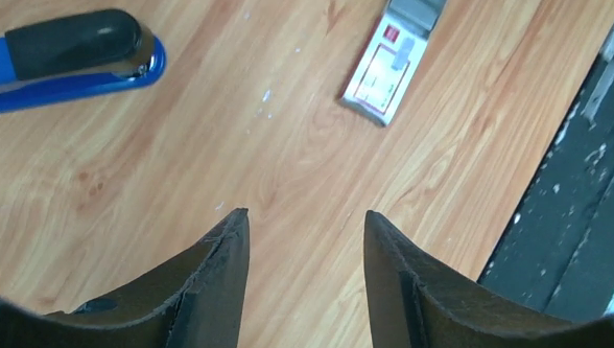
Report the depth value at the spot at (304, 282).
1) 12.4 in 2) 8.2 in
1
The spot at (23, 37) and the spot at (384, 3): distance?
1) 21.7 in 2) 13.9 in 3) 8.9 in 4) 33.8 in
3
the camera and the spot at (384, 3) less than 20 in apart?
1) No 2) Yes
2
